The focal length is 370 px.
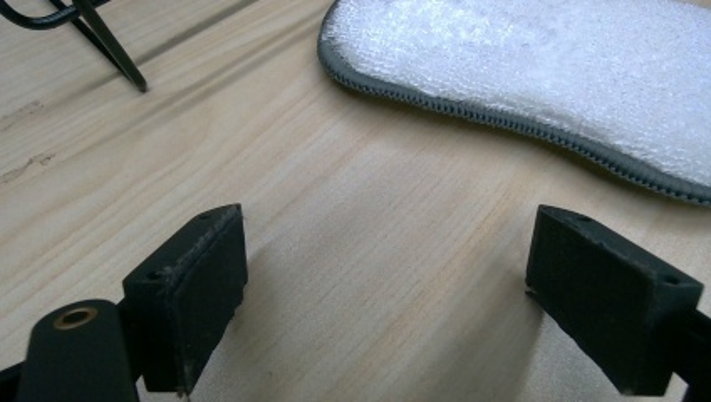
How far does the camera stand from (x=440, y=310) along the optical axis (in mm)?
100

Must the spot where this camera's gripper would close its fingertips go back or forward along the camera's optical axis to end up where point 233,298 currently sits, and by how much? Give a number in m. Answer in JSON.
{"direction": "back", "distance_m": 0.031}

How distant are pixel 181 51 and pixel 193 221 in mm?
103

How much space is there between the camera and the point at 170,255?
65 mm

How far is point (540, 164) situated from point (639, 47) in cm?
5.5

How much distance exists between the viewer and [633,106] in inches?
4.54

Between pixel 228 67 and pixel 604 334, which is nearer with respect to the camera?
pixel 604 334

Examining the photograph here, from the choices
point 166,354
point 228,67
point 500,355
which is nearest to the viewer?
point 166,354

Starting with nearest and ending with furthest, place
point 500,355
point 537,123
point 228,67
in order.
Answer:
point 500,355 → point 537,123 → point 228,67

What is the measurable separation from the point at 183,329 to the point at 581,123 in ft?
0.403

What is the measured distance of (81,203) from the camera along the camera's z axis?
0.380ft

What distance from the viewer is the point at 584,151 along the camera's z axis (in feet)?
0.378

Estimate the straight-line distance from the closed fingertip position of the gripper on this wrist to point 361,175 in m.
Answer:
0.019

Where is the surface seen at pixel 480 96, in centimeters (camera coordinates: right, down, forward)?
(4.1, -3.5, 11.9)

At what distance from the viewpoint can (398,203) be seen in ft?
0.381

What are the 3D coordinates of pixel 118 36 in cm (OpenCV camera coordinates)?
(-10.1, -7.0, 15.3)

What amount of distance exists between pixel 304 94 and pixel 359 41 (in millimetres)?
28

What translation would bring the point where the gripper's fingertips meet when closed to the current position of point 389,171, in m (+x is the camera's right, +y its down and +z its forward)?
(0.002, -0.017, 0.008)

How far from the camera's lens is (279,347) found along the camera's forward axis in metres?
0.096

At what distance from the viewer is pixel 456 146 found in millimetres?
127

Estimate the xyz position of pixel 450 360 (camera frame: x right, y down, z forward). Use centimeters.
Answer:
(2.5, 4.2, 9.5)

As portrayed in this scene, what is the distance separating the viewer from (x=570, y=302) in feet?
0.251

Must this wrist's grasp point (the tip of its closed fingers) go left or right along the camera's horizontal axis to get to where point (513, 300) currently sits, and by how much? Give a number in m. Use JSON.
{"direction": "right", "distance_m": 0.035}

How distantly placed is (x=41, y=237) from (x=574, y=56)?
0.183 meters

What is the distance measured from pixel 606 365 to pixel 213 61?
0.516 feet

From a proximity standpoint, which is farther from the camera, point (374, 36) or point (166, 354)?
point (374, 36)

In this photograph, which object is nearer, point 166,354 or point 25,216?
point 166,354
